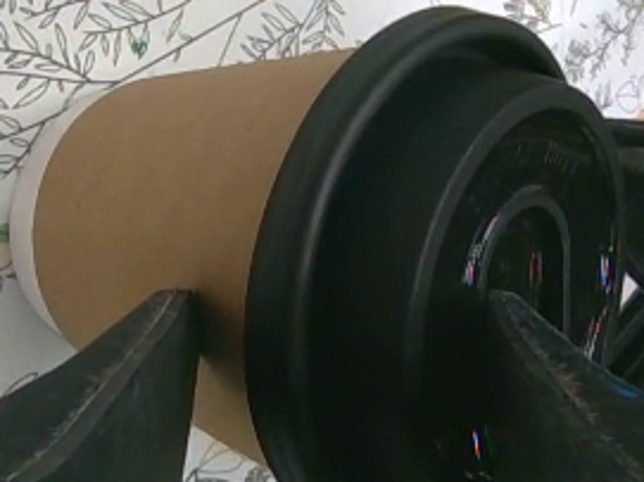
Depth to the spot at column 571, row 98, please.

14.7 centimeters.

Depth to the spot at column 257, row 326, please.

12.9 centimeters.

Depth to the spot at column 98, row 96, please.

20.5 centimeters.

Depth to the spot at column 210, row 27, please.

22.7 centimeters.

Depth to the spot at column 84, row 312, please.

17.5 centimeters.

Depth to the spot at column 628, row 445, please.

8.5 centimeters.

